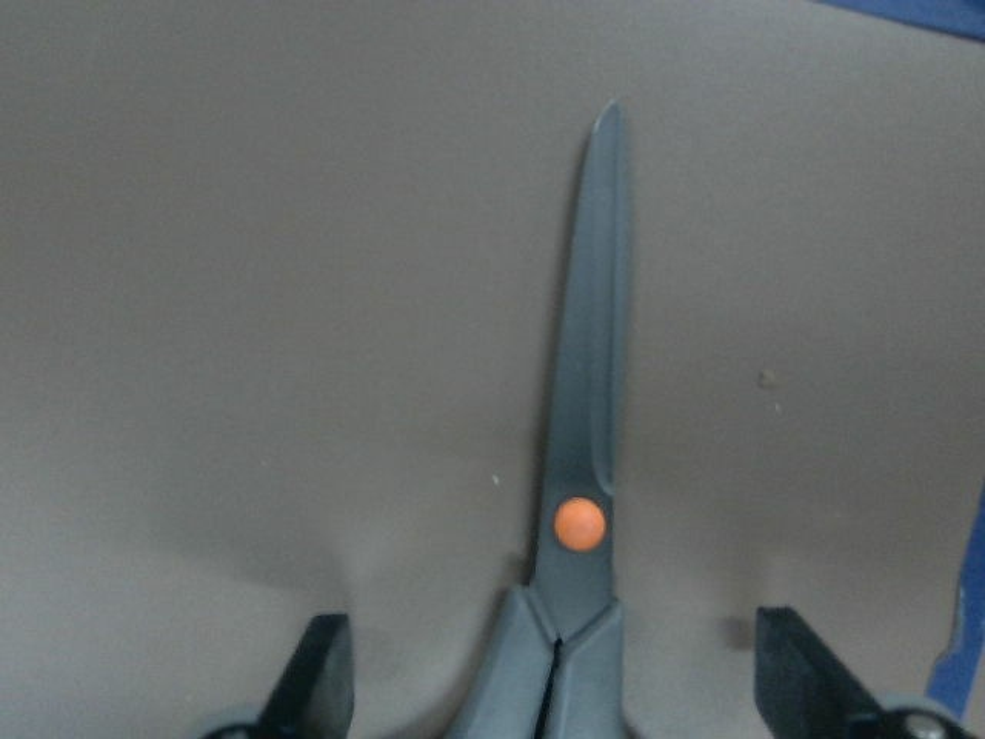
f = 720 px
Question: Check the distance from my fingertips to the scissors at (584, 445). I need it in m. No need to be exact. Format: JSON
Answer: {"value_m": 0.05}

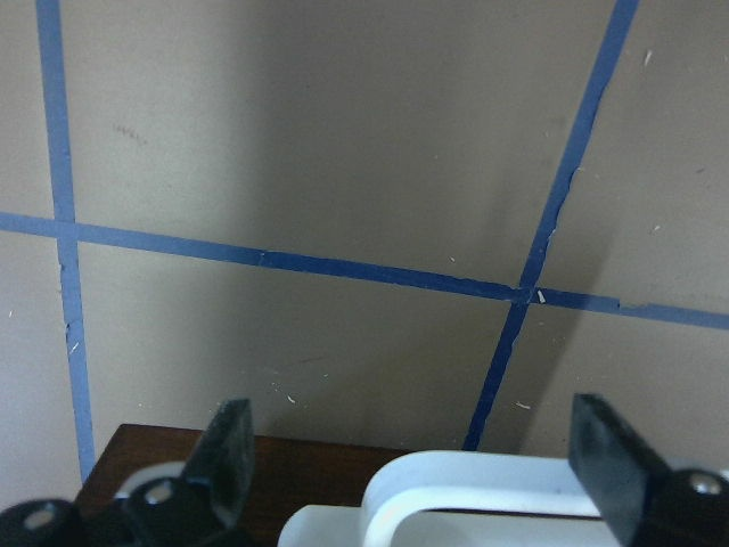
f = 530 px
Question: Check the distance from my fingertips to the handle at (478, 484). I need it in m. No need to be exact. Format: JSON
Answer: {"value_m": 0.04}

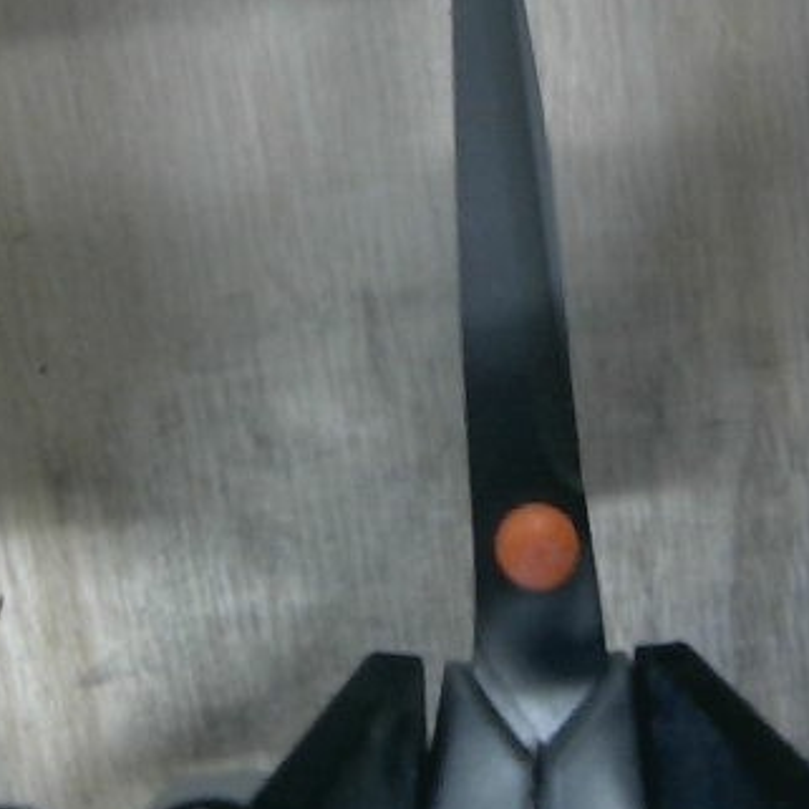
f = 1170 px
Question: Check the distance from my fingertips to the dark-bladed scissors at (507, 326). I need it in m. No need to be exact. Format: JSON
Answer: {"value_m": 0.06}

